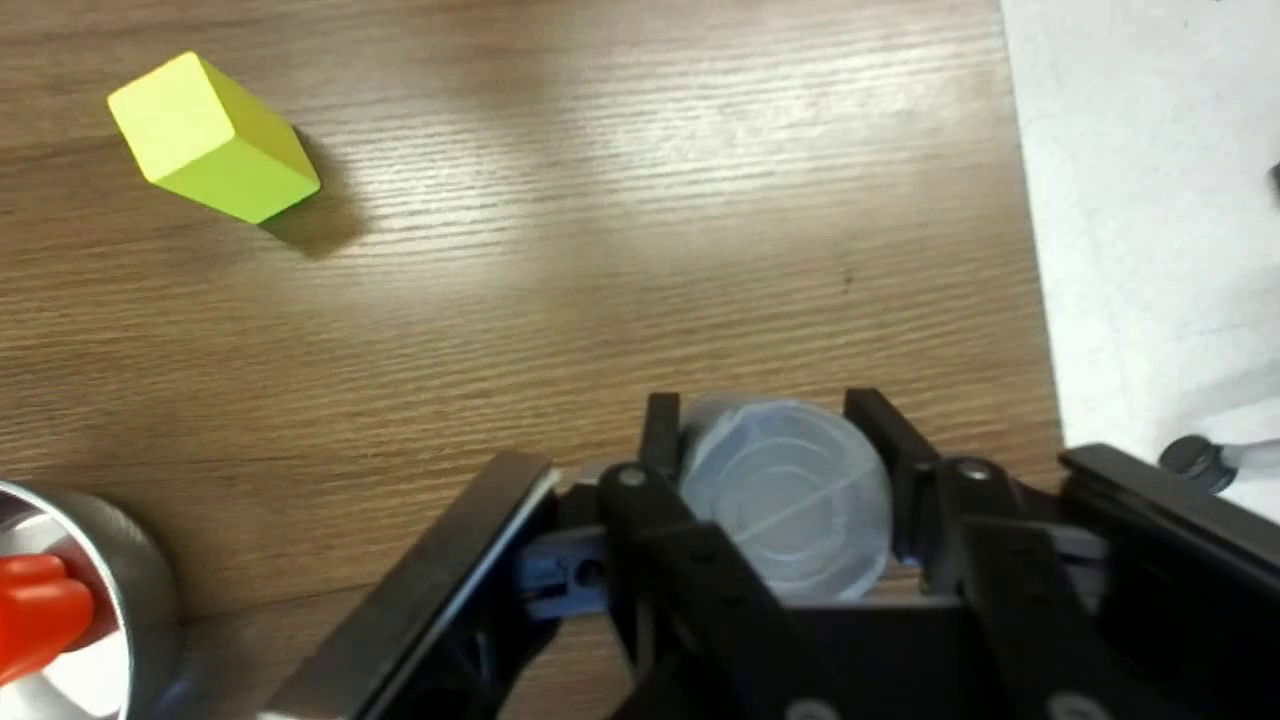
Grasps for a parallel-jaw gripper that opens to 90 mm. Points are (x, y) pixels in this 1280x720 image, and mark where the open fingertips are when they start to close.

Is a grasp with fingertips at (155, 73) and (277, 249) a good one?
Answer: Yes

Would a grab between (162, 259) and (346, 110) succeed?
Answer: Yes

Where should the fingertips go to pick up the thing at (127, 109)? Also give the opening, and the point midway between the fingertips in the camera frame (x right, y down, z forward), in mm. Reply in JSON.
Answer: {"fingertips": [[140, 208], [328, 102]], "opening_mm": 72, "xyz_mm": [-137, -69, 246]}

